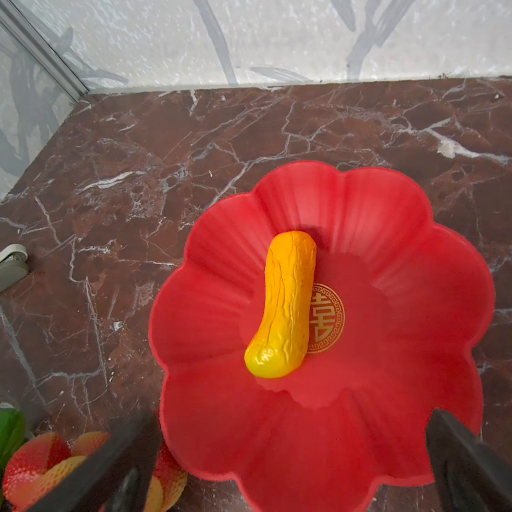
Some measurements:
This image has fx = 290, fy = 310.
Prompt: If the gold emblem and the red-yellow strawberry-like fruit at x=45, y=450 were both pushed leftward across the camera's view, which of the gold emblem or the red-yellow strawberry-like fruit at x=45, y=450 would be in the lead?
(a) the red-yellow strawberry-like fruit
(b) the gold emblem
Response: (a) the red-yellow strawberry-like fruit

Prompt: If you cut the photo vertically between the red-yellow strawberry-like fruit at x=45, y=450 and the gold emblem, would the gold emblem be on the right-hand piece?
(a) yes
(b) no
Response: (a) yes

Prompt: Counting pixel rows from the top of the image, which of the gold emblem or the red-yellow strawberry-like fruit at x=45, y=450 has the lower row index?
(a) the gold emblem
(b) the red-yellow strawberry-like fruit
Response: (a) the gold emblem

